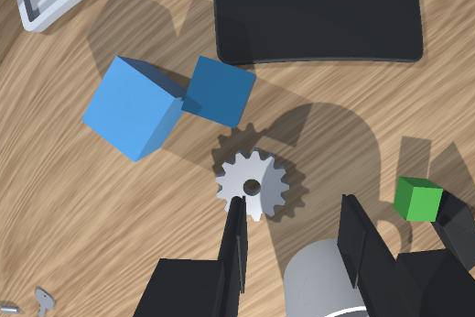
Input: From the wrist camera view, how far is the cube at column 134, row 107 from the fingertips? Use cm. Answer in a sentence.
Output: The cube at column 134, row 107 lies roughly 11.6 centimeters from the fingertips.
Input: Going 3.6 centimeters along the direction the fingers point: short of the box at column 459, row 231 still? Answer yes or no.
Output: Yes.
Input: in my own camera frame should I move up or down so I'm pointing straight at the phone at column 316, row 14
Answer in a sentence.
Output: To face the phone at column 316, row 14 head-on, the arm should shift in its camera frame up.
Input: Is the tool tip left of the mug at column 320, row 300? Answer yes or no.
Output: Yes.
